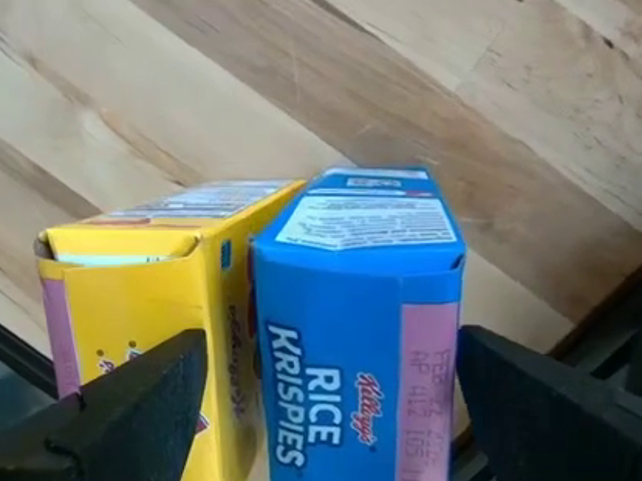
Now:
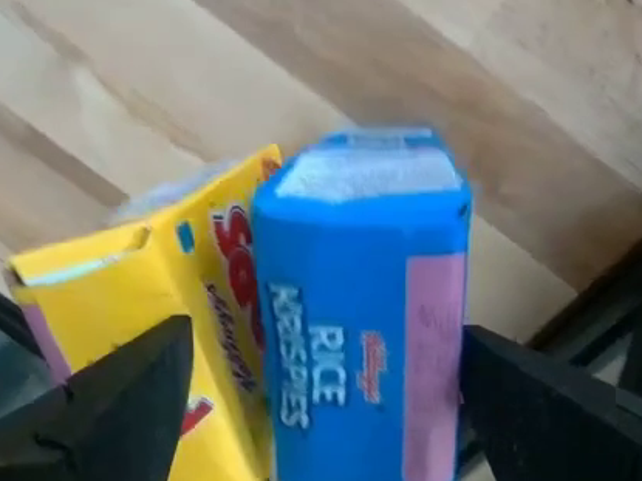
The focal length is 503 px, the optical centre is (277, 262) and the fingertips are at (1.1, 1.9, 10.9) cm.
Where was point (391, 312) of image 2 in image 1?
[385, 356]
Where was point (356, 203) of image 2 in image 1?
[355, 252]
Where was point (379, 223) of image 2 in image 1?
[376, 272]
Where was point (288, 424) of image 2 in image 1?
[284, 461]
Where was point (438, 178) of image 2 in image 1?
[434, 228]
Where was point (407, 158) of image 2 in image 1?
[403, 205]
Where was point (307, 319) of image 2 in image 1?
[305, 361]
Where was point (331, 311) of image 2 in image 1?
[329, 354]
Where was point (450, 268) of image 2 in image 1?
[444, 315]
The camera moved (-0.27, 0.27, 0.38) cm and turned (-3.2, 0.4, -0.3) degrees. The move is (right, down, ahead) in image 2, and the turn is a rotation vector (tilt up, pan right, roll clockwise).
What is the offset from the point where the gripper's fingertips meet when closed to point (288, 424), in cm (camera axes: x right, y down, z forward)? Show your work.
Match in image 1: (284, 461)
Lens distortion: small
Corrected for the turn = (284, 461) rotated by (3.2, -0.4, 0.3) degrees = (279, 429)
Disparity in x = 279 - 288 = -9 px, too small to triangulate
Estimated depth ~ 11.4 cm
Right of the camera = (x - centre x) * depth / focal length = (288 - 277) * 11.4 / 503 = 0.2 cm
Down from the camera = (y - centre y) * depth / focal length = (424 - 262) * 11.4 / 503 = 3.7 cm
From the fingertips = (right, down, depth) - fingertips = (0.2, 3.7, 11.4) - (1.1, 1.9, 10.9) = (-0.9, 1.8, 0.5) cm
Between the fingers? no
